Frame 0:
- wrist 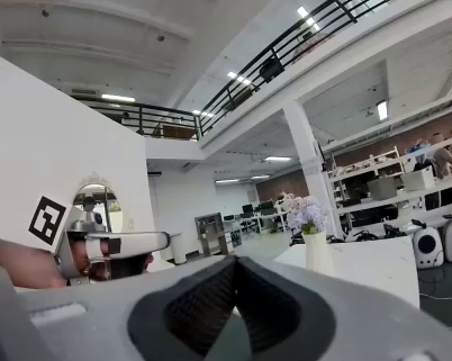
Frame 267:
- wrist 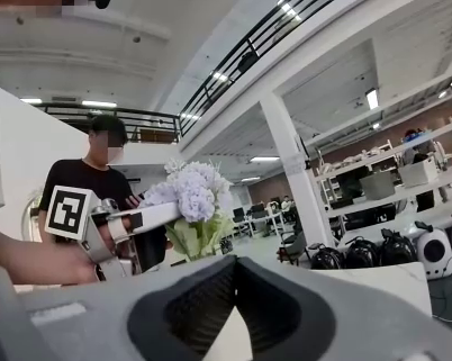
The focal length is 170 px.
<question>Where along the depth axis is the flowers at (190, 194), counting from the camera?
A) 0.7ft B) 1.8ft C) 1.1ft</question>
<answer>A)</answer>
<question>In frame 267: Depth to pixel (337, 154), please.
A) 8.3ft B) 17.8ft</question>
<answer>B)</answer>
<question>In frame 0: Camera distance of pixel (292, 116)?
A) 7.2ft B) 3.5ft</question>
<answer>A)</answer>
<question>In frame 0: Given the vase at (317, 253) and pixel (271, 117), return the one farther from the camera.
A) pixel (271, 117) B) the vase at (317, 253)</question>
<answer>A)</answer>
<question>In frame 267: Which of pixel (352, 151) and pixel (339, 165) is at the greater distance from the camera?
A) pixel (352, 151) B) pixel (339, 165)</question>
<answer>A)</answer>
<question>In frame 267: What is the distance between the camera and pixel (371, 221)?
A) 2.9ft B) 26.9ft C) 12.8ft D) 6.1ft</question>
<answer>D)</answer>
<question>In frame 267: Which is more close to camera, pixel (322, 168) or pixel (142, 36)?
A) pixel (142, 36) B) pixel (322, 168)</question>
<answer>B)</answer>
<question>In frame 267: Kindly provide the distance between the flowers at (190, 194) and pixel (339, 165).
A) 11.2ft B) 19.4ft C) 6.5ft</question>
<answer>C)</answer>
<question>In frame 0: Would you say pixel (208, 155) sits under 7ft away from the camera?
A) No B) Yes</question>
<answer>A)</answer>
